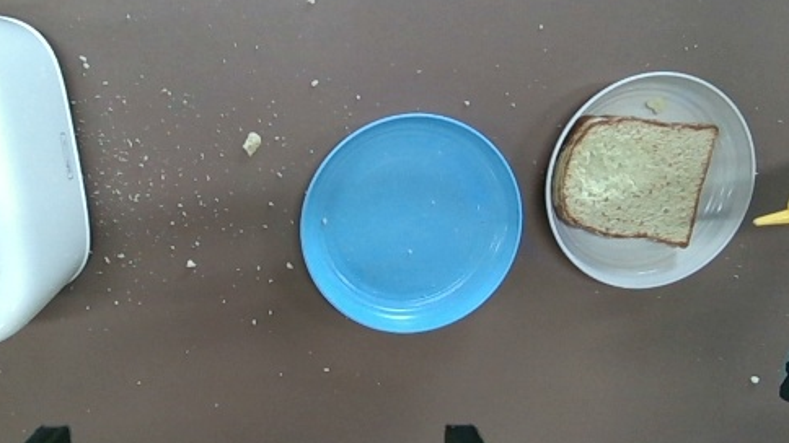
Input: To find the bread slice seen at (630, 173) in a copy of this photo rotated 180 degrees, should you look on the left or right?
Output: left
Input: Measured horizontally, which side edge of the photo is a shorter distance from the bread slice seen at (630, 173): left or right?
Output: right
